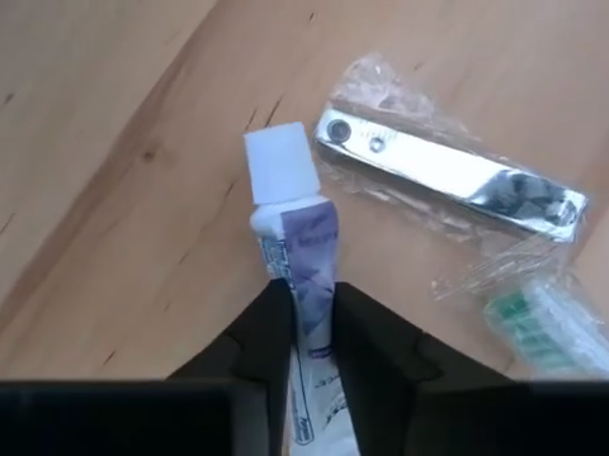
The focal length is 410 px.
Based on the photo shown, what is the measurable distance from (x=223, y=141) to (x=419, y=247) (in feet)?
0.219

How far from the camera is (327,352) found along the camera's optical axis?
0.102m

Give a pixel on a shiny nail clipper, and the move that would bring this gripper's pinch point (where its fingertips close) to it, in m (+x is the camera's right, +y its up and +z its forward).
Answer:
(452, 174), offset (0.040, 0.035, 0.010)

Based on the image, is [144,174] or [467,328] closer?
[144,174]

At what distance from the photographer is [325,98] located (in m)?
0.122

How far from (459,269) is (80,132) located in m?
0.118

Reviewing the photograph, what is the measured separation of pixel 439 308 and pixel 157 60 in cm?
11.1

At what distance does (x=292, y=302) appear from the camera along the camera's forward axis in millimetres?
96

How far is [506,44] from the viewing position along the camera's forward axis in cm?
13.4

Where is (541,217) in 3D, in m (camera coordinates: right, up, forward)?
(0.067, 0.003, 0.122)

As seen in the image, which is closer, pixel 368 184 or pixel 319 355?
pixel 319 355

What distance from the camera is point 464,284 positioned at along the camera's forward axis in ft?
0.431

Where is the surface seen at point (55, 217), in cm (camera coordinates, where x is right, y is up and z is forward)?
(-6.8, 0.3, 10.6)

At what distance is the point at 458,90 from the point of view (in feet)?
0.429

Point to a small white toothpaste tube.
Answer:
[294, 259]

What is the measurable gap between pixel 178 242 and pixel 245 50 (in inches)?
2.30

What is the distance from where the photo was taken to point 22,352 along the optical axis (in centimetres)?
10.5

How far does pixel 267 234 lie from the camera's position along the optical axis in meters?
0.100
